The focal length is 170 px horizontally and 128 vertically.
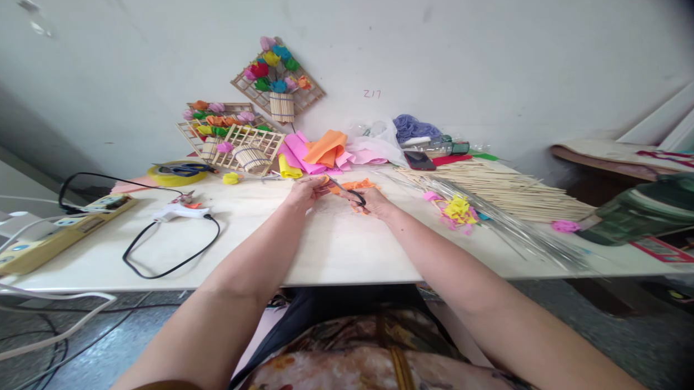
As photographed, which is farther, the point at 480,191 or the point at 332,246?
the point at 480,191

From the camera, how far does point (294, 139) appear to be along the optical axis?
0.631m

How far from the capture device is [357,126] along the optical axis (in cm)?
67.8

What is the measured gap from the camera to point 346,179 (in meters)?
0.526

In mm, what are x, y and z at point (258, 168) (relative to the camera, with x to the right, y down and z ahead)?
(-275, -108, 525)

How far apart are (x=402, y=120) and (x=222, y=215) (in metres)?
0.694

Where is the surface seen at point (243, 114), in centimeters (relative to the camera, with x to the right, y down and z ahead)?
(-35.6, -36.8, 57.4)

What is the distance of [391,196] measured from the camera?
0.460 m

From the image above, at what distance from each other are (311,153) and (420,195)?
35.7cm

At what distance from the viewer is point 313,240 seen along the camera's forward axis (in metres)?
0.325

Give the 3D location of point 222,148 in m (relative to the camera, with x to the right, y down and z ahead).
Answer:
(-0.372, -0.184, 0.498)

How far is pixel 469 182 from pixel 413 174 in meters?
0.151

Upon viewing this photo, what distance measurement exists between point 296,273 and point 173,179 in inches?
20.41

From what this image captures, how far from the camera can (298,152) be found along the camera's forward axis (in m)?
0.595

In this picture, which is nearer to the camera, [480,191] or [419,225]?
[419,225]

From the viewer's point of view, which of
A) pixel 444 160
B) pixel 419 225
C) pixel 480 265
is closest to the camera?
pixel 480 265

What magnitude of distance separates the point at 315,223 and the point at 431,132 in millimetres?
612

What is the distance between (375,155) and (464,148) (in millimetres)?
318

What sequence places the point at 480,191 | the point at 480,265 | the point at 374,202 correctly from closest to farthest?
the point at 480,265, the point at 374,202, the point at 480,191

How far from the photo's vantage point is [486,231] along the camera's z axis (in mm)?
366

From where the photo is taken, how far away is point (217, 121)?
53.6cm

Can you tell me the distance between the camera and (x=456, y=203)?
14.91 inches

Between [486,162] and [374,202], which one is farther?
[486,162]
